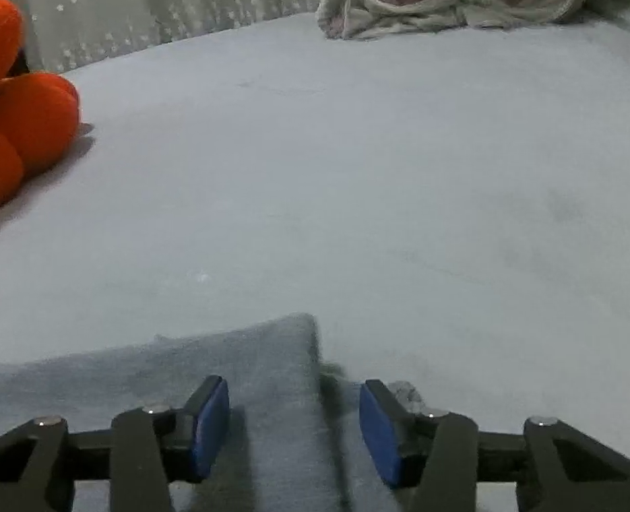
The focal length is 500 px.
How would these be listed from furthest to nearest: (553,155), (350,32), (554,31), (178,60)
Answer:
(178,60), (350,32), (554,31), (553,155)

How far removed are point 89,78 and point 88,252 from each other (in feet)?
2.79

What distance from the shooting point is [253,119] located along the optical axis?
0.45 m

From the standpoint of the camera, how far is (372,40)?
2.288ft

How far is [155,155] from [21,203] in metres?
0.13

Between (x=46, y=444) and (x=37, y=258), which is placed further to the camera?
(x=37, y=258)

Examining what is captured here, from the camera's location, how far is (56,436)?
2.99 inches

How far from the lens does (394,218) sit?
26.6 cm

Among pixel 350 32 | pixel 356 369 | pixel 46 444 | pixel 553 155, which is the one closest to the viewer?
pixel 46 444

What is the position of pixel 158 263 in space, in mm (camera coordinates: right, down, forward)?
(-86, 4, 266)

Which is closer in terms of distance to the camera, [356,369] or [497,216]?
[356,369]

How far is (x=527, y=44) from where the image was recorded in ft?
1.81

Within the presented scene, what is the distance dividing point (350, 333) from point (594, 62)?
0.46m

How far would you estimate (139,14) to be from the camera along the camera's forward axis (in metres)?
1.81

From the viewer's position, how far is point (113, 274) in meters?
0.26

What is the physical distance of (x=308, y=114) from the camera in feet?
1.44

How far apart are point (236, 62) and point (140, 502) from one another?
0.75 m

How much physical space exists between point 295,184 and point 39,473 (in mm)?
269

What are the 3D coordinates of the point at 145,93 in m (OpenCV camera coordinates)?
(-0.242, -0.236, 0.665)

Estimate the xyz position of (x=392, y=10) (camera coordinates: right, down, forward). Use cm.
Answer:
(12.3, -38.1, 70.6)

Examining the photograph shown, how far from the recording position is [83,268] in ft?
0.90

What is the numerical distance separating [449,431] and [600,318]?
127 mm

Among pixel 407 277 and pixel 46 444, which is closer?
pixel 46 444
